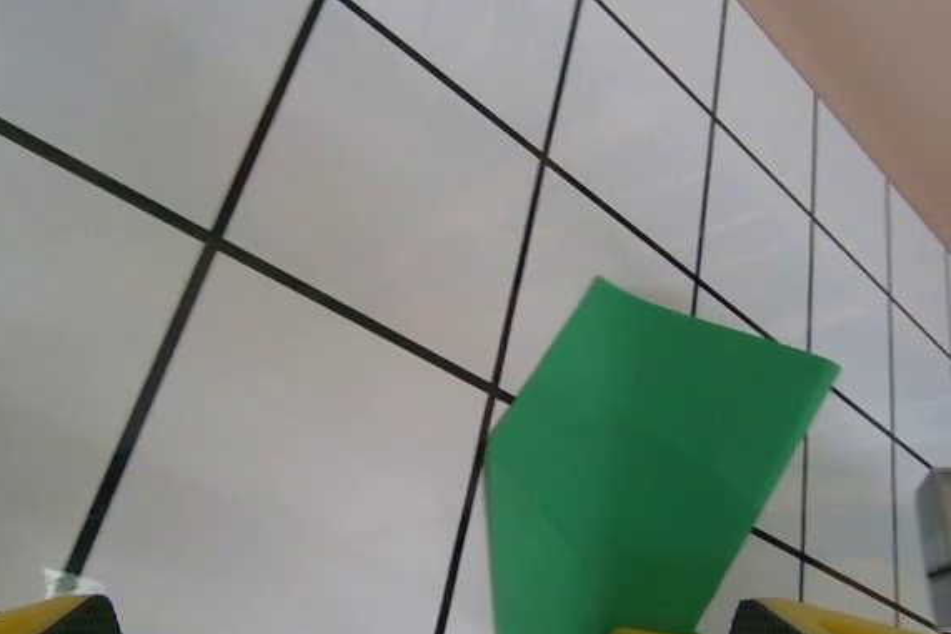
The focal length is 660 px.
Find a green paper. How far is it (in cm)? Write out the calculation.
Location: (642, 450)
Opposite edges: (486, 486), (714, 592)
Apparent size = √((714 - 486)² + (592 - 486)²) = 251 px
True size ≈ 8.1 cm
Distance from the camera = focal length × true size / apparent size = 660 × 8.1 / 251 = 21.3 cm
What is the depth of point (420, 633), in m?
0.187
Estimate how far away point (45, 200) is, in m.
0.152
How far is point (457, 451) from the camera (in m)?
0.206
